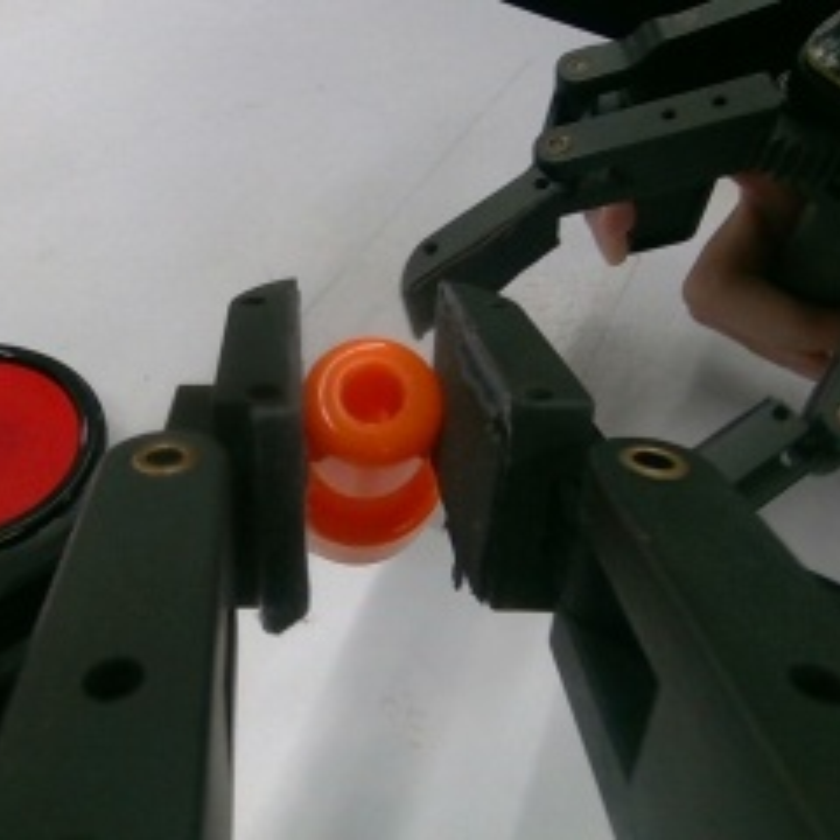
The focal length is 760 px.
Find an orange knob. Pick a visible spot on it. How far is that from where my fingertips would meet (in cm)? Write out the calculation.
Where the fingertips would meet: pixel (348, 387), depth: about 10.8 cm
Orange knob: pixel (372, 404), depth: about 10.9 cm
Forward = object depth - fingertip depth = 10.9 - 10.8 = 0.1 cm
Right of the fingertips: about 0.3 cm
Down from the fingertips: about 0.2 cm
Distance = sqrt(forward^2 + right^2 + down^2) = sqrt(0.1^2 + 0.3^2 + 0.2^2) = 0.4 cm
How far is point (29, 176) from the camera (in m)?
0.285
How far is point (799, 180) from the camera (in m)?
0.161
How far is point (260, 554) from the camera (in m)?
0.088
